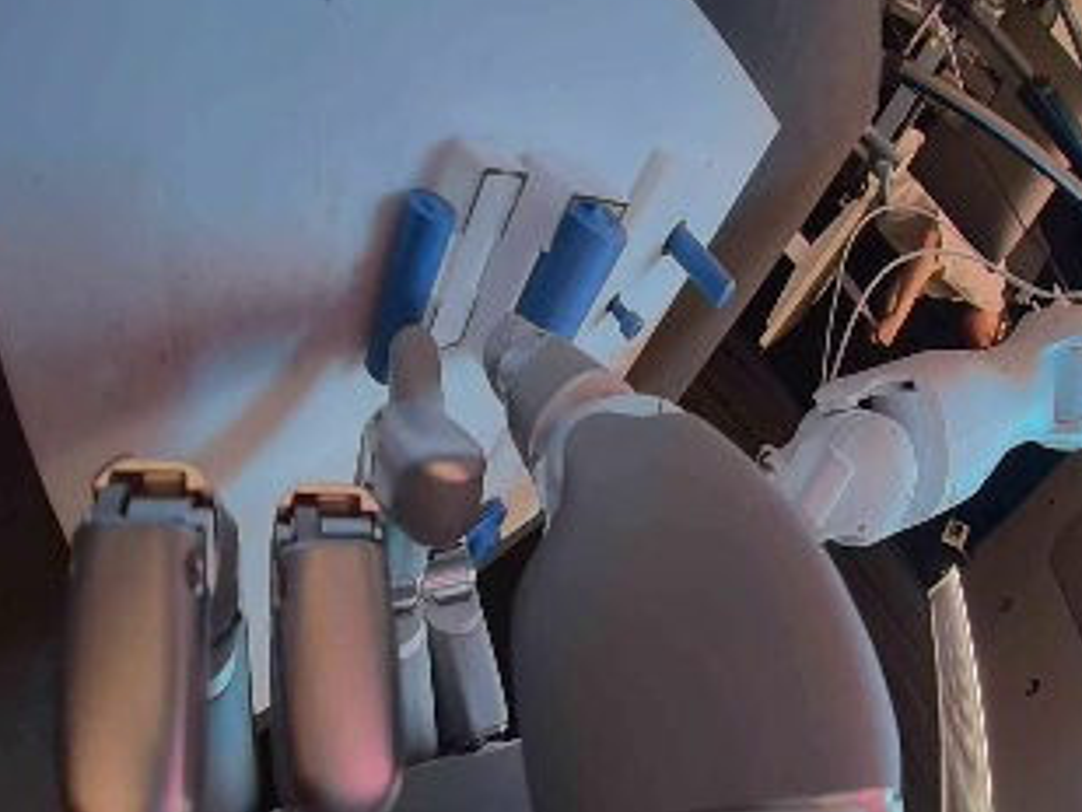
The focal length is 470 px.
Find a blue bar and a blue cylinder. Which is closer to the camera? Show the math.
Blue bar: at (716, 285), depth ~ 22.8 cm
Blue cylinder: at (590, 239), depth ~ 14.1 cm
Comparison: 14.1 < 22.8
Closer: blue cylinder
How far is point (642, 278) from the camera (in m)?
0.26
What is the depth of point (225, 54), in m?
0.06
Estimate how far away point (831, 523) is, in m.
0.30
